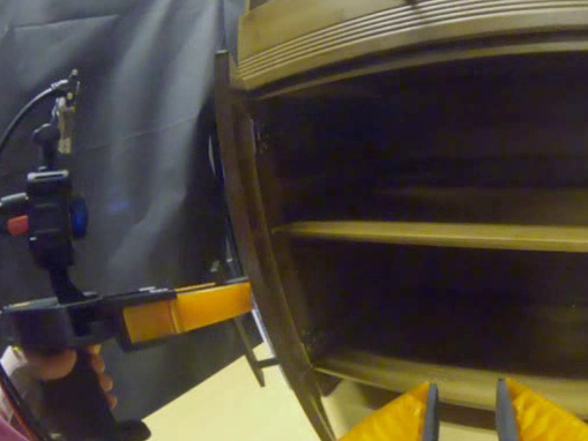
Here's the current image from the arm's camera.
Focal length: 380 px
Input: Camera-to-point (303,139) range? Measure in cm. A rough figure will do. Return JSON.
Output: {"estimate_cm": 56}
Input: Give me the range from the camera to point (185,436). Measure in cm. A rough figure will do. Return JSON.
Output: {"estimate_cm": 54}
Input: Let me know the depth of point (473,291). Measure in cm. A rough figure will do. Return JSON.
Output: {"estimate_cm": 67}
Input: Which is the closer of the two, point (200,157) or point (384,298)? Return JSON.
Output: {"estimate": "point (384,298)"}
